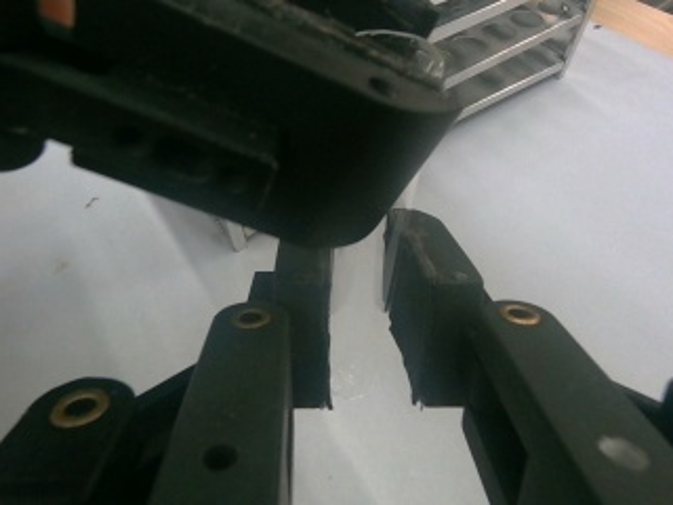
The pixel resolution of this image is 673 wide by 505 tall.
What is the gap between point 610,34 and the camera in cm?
33.3

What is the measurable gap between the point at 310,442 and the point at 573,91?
0.875ft

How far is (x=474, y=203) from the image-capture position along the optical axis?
23.7 centimetres

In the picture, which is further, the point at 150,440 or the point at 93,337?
the point at 93,337

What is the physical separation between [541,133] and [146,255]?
0.751 feet

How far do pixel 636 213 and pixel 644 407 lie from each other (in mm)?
202

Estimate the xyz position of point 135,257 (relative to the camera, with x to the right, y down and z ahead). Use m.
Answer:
(-0.097, 0.003, 0.219)

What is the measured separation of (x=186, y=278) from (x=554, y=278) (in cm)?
16.9

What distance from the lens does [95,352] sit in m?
0.190

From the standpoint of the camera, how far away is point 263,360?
0.063 metres

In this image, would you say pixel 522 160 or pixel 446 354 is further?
pixel 522 160

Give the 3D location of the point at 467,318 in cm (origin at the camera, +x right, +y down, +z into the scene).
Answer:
(2.2, 1.1, 7.8)

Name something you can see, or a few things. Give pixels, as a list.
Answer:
- tube (360,276)

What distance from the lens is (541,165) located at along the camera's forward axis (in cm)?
25.3

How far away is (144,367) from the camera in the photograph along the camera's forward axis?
7.31 inches

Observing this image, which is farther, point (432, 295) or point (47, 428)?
point (432, 295)

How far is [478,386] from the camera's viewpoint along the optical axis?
7.6 centimetres

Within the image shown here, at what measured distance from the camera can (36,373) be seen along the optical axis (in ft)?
0.605
